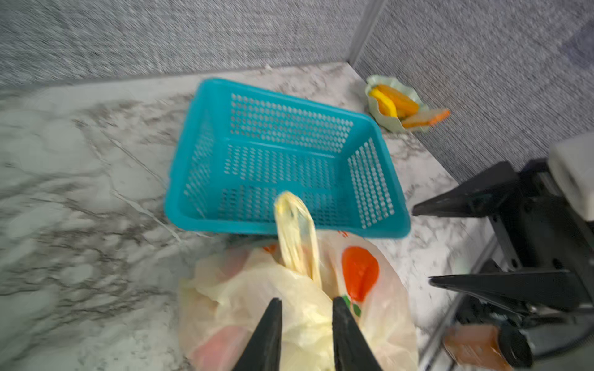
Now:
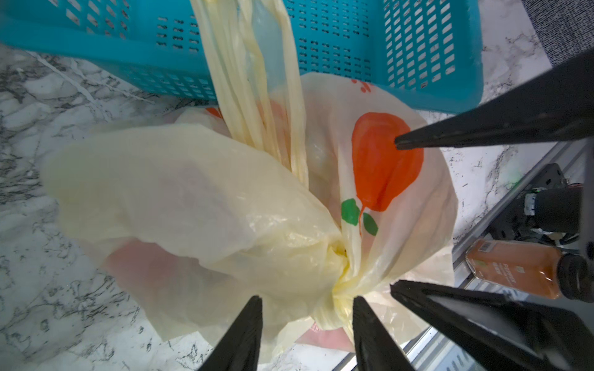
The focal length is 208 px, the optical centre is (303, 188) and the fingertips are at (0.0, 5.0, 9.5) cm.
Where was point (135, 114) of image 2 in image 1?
[204, 247]
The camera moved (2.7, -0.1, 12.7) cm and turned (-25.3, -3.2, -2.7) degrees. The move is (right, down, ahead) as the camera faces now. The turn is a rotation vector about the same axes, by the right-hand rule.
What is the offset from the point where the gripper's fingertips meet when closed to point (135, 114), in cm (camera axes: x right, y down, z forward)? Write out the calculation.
Match in image 1: (204, 247)
Lens distortion: small
With the camera's turn undone = (204, 247) rotated by (25.3, 3.2, 2.7) degrees = (219, 149)
Parallax in x = 219 - 135 = 84 px
Pixels from centre = 219 - 303 = -84 px
Depth = (focal length * move right - pixels from centre * move ahead) / parallax = (208 * 2.7 - (-84) * 12.7) / 84 = (561.6 - (-1066.8)) / 84 = 1628.4 / 84 = 19.4 cm
Right of the camera ≈ -15.7 cm
Down from the camera ≈ -6.5 cm
From the fingertips = (right, down, depth) - fingertips = (-15.7, -6.5, 19.4) - (0.0, 5.0, 9.5) = (-15.7, -11.5, 9.9) cm
Between the fingers? no
